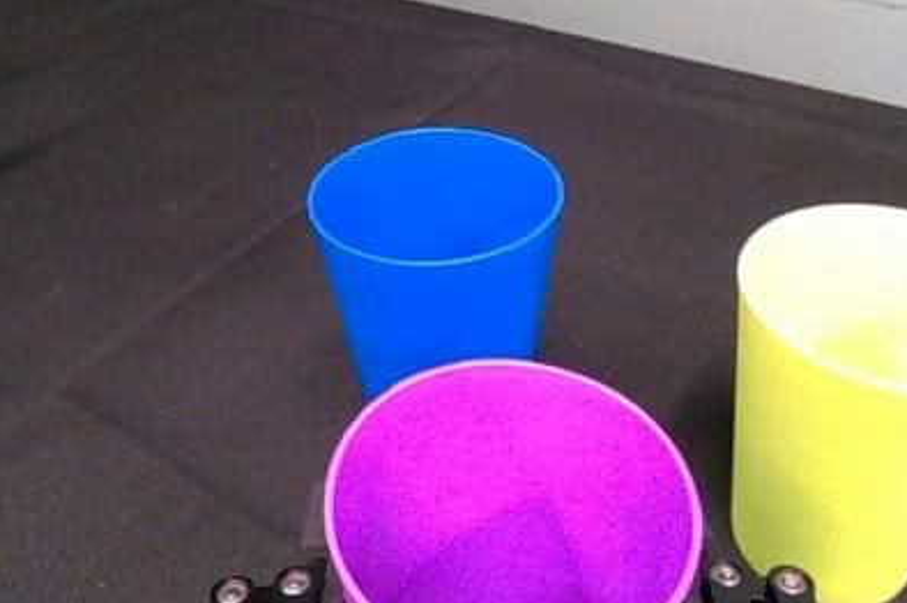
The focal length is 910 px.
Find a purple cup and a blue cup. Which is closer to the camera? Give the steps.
Purple cup: at (514, 512), depth ≈ 18.3 cm
Blue cup: at (431, 217), depth ≈ 26.5 cm
Comparison: 18.3 < 26.5
Closer to the camera: purple cup
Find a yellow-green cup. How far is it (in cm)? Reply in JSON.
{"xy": [903, 339], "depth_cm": 21.8}
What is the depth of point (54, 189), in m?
0.394
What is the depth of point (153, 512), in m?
0.249
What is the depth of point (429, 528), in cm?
18.2
